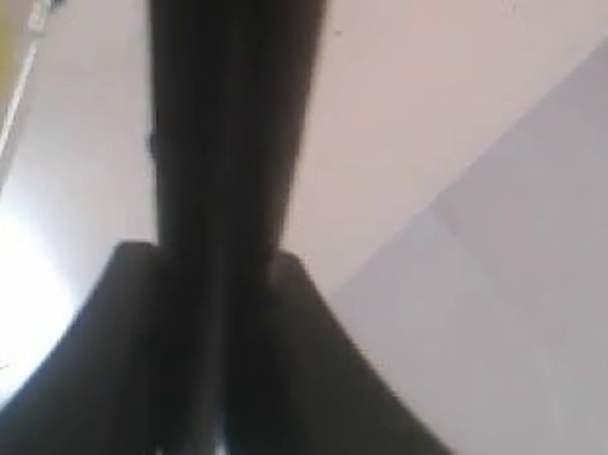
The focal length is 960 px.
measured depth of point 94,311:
0.100 metres
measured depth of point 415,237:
0.563 metres
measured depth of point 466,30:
0.276 metres
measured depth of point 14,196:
0.176 metres
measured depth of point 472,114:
0.384 metres
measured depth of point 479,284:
0.554 metres
